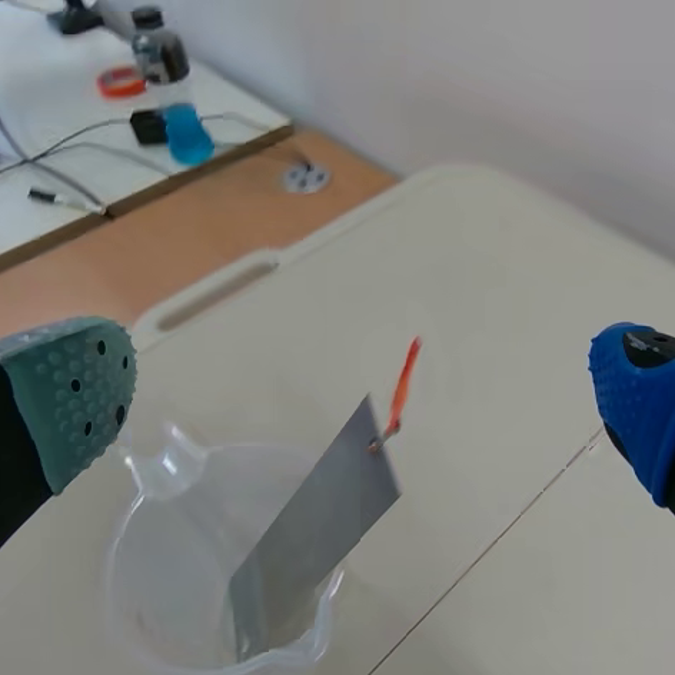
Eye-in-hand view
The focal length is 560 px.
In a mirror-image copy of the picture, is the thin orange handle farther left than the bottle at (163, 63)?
yes
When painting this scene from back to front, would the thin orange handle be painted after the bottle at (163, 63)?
yes
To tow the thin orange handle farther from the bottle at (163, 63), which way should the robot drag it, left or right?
right
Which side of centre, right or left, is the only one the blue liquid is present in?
left
